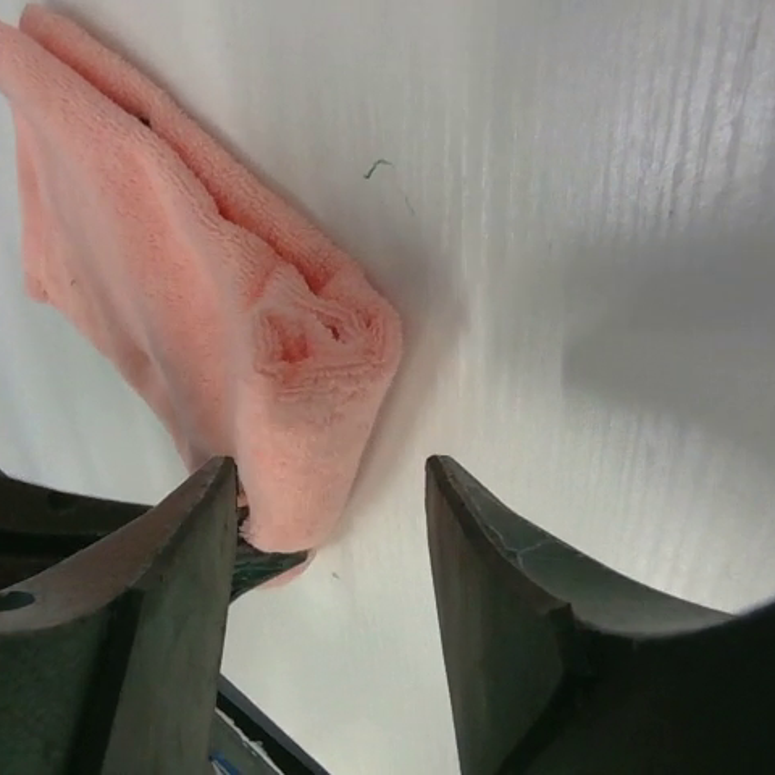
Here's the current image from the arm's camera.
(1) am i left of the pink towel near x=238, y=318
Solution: no
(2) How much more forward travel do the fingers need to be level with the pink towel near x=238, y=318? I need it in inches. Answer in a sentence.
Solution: Counting only the direction the gripper points, the pink towel near x=238, y=318 is ahead of the jaw tips by 2.3 inches.
